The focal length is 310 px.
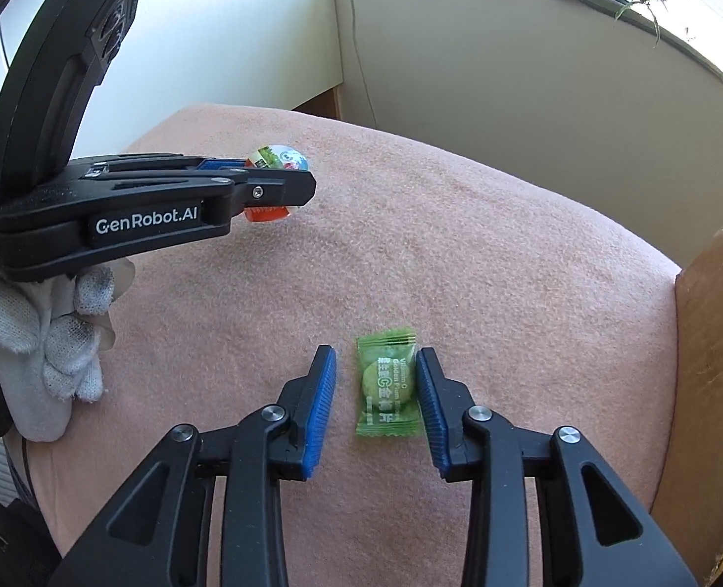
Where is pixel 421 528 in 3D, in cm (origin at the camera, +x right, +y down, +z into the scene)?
(1.9, 8.0, 8.0)

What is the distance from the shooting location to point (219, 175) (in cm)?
10.5

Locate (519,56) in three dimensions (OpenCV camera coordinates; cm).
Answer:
(25.6, -38.6, 33.5)

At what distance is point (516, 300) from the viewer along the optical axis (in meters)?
0.120

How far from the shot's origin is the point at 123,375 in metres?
0.116

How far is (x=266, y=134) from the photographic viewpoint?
0.698 ft

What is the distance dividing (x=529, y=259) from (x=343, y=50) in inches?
25.56

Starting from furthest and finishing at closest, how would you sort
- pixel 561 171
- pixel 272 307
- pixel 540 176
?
pixel 540 176 > pixel 561 171 > pixel 272 307

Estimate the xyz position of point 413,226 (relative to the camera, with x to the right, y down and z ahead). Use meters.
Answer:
(0.026, -0.033, 0.147)

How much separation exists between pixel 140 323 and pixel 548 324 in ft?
0.650

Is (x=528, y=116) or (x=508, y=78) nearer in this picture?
(x=508, y=78)

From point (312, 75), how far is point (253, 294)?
603 mm

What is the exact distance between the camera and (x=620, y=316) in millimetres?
107

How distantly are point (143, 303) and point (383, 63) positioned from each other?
0.613 meters

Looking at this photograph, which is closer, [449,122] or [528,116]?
[528,116]

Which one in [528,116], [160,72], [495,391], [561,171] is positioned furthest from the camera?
[561,171]

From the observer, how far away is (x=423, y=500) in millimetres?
85

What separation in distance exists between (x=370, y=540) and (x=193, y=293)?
13.5 cm

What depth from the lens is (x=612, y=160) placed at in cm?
36.3

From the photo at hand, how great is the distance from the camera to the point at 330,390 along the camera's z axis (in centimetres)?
10.4

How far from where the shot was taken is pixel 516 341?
0.111m

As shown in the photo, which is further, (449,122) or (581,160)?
(449,122)

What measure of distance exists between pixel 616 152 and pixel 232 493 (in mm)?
621
